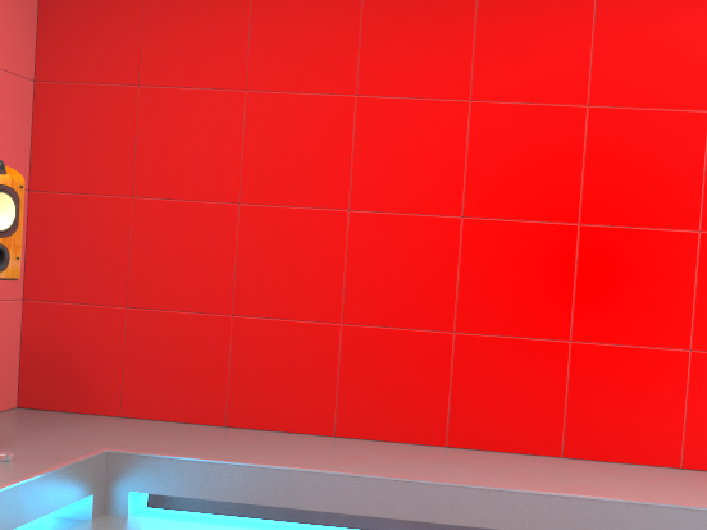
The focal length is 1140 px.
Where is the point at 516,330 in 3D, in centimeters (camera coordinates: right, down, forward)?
(70, 28, 484)

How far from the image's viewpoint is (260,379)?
5.07 meters

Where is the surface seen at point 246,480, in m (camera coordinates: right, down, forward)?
(-0.40, 0.81, 4.25)

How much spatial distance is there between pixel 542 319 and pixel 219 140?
163cm

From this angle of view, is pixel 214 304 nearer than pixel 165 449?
No

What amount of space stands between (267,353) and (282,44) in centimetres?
137

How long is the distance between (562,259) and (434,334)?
2.10 feet

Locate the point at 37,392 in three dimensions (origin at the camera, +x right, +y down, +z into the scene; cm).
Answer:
(-145, 59, 528)

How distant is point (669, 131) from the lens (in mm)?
4713

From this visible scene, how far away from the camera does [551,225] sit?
4.81 metres

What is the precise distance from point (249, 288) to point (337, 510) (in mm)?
1275

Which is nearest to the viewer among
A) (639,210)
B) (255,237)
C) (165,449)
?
(165,449)

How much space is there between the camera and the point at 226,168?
5.10 metres

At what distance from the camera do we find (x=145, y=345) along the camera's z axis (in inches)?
204

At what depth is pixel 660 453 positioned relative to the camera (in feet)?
15.4

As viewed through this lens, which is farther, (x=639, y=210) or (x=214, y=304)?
(x=214, y=304)

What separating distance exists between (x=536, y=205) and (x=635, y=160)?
456 millimetres

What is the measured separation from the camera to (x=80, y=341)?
524 centimetres

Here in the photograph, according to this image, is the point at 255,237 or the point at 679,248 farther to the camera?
the point at 255,237

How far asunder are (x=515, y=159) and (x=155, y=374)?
1.87 meters

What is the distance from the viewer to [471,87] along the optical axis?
4.88 meters

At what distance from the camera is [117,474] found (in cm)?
435

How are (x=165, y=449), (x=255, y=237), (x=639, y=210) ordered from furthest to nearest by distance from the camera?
1. (x=255, y=237)
2. (x=639, y=210)
3. (x=165, y=449)
